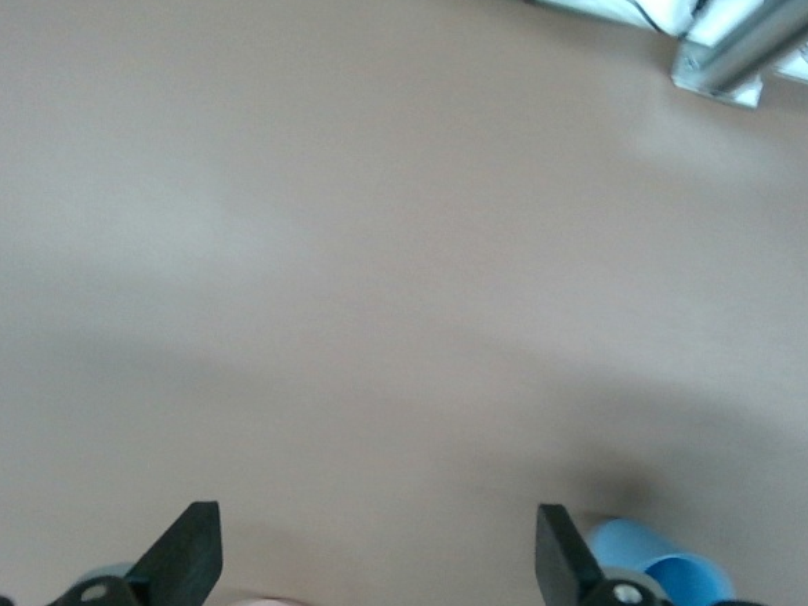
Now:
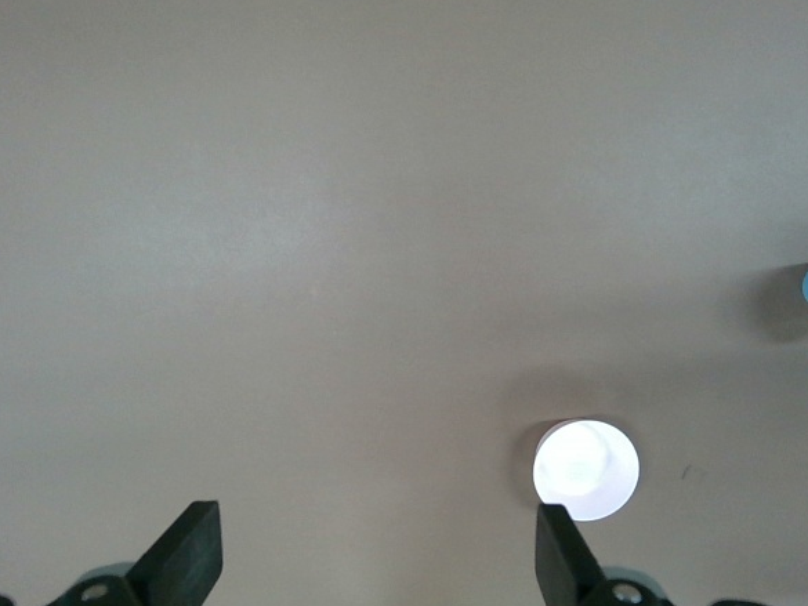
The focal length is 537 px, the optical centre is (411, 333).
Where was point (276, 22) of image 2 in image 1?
[105, 27]
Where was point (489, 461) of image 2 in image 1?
out of view
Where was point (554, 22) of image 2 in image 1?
[414, 145]
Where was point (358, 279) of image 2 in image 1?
[93, 348]
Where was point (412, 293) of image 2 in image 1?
[150, 387]
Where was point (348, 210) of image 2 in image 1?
[110, 265]
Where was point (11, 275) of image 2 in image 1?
out of view
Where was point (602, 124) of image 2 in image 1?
[432, 277]
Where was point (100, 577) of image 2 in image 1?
on the gripper
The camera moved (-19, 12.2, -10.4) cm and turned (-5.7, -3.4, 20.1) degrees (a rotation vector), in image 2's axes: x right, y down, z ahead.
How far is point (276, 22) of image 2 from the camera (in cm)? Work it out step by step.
In image 1: (105, 27)
Lens distortion: small
Corrected for the turn = (105, 27) rotated by (5.7, 3.4, -20.1) degrees = (35, 90)
Parallax in x = 35 − 276 = -241 px
Pixels from centre = 35 − 411 = -376 px
Depth = (focal length × move right − pixels from centre × move ahead) ÷ parallax = (537 × (-19) − (-376) × (-10.4)) ÷ (-241) = (-10203 − 3910.4) ÷ (-241) = -14113.4 ÷ (-241) = 58.6 cm
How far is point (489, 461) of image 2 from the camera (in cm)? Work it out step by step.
In image 1: out of view, so can't triangulate
Estimated depth ≈ 64.2 cm
